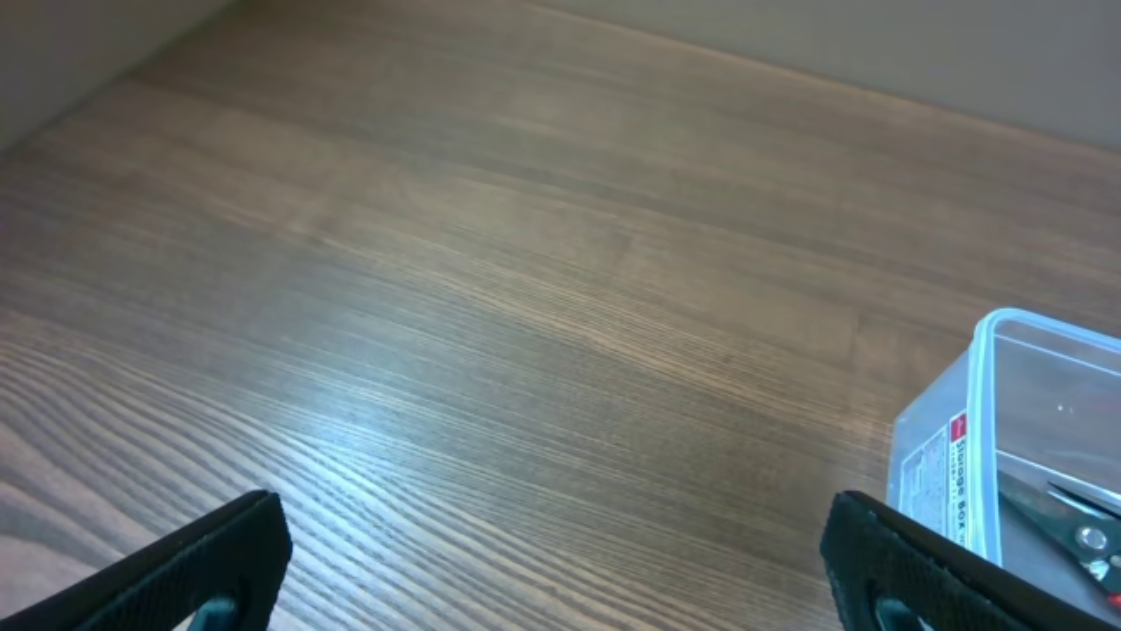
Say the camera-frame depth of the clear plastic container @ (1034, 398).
0.298 metres
